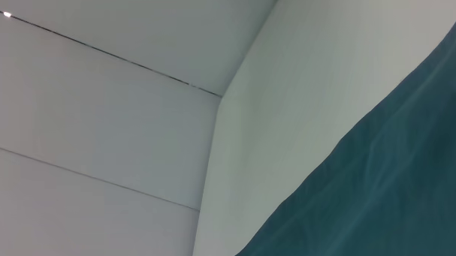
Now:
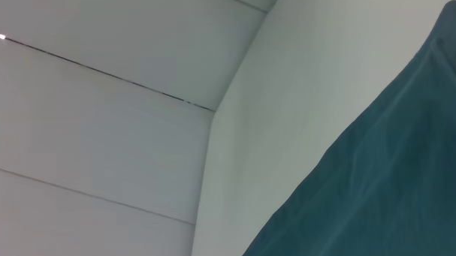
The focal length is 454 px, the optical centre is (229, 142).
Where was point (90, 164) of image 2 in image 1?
[94, 146]
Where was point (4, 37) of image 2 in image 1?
[9, 15]
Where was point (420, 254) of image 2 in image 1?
[442, 251]
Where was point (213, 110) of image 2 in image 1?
[220, 96]
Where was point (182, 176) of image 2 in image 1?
[186, 161]
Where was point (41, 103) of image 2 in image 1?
[46, 83]
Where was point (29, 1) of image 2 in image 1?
out of view
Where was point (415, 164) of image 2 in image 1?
[438, 157]
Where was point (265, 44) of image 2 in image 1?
[276, 29]
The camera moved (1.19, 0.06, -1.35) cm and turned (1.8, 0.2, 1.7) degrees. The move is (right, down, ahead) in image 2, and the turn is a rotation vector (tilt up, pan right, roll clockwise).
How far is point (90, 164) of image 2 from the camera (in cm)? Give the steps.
Same point in image 1: (94, 146)
Lens distortion: small
Without the rotation = (94, 146) rotated by (-1.8, -0.2, -1.7) degrees = (93, 164)
Disparity in x = 93 - 90 = 3 px, too small to triangulate
Depth ~ 113.5 cm
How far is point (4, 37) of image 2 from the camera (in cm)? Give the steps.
Same point in image 1: (9, 15)
Lens distortion: small
Without the rotation = (9, 15) rotated by (-1.8, -0.2, -1.7) degrees = (5, 37)
Disparity in x = 5 - 4 = 1 px, too small to triangulate
Depth ~ 124.9 cm
